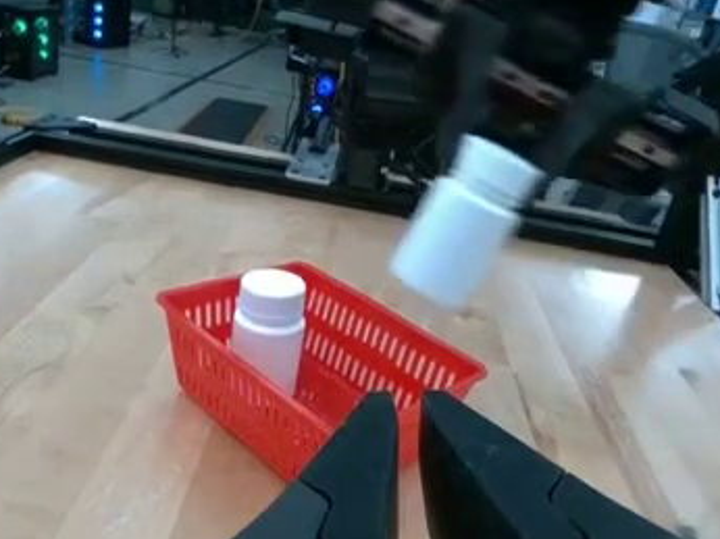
[INFO] sideways offset of the bottle located at <267, 321> from fingertips (centimeters; count right as positive): -5.0
[INFO] the bottle located at <267, 321> approach depth from the fingertips (centimeters): 23.5
[INFO] end effector tip to the red basket located at <369, 352> distance (centimeters): 30.3
